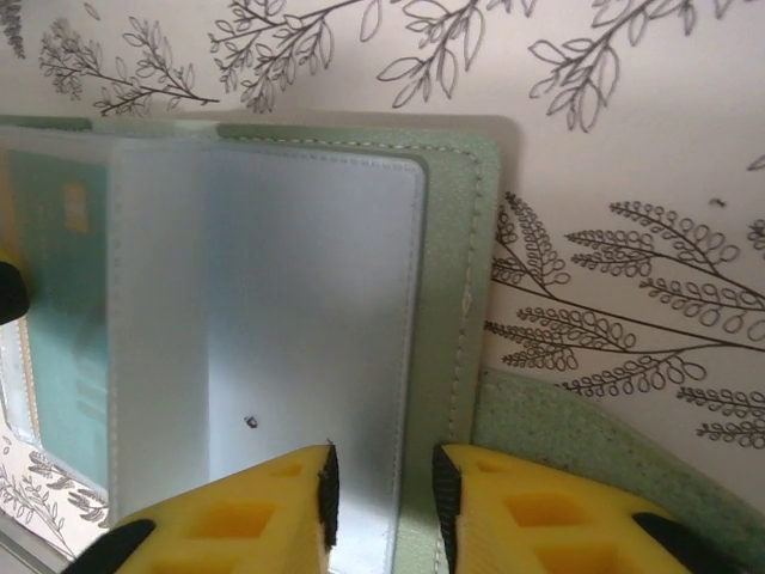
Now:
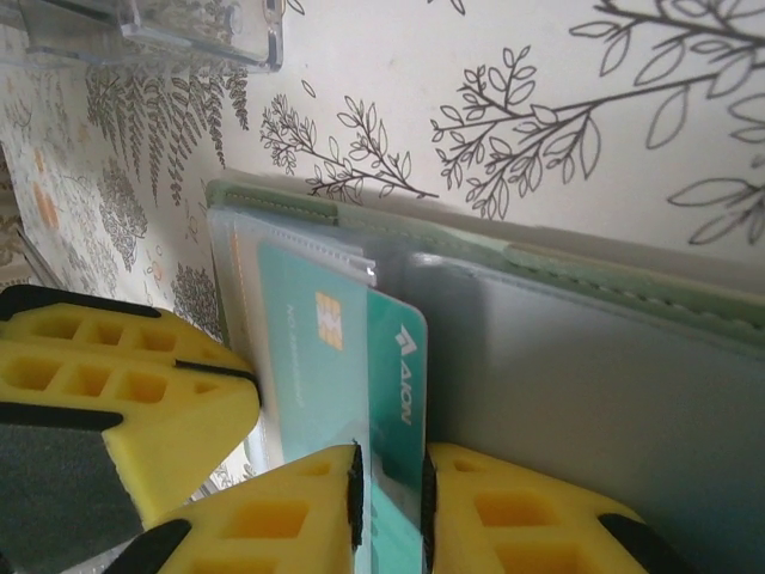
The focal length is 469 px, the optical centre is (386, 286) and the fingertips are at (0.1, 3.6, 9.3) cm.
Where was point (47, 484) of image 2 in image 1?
out of view
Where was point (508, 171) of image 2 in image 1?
[271, 71]
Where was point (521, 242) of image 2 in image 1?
[289, 123]
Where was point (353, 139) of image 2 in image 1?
[139, 58]
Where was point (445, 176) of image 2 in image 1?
[223, 82]
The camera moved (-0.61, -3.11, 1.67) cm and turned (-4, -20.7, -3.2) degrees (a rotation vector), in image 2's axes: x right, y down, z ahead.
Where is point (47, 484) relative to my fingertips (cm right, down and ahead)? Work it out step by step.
In image 1: out of view, so can't triangulate
Estimated depth ≈ 10.0 cm
Right of the camera = (x - centre x) × depth / focal length = (47 - 386) × 10.0 / 469 = -7.2 cm
Down from the camera = (y - centre y) × depth / focal length = (484 - 286) × 10.0 / 469 = 4.2 cm
Offset = (right, down, depth) - fingertips = (-7.2, 4.2, 10.0) - (0.1, 3.6, 9.3) = (-7.3, 0.6, 0.7) cm
Between the fingers? no
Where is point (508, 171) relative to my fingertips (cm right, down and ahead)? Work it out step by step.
In image 1: (271, 71)
Lens distortion: small
Without the rotation = (271, 71) rotated by (4, 20.7, 3.2) degrees = (455, 33)
Shift in y = 33 - 171 = -138 px
Pixels from centre = 33 - 286 = -253 px
Depth = (focal length × move down - pixels from centre × move ahead) / shift = (469 × (-3.11) - (-253) × 1.67) / (-138) = (-1458.59 - (-422.51)) / (-138) = -1036.08 / (-138) = 7.5 cm
Right of the camera = (x - centre x) × depth / focal length = (508 - 386) × 7.5 / 469 = 2.0 cm
Down from the camera = (y - centre y) × depth / focal length = (171 - 286) × 7.5 / 469 = -1.8 cm
Offset = (right, down, depth) - fingertips = (2.0, -1.8, 7.5) - (0.1, 3.6, 9.3) = (1.9, -5.4, -1.8) cm
Between the fingers? no
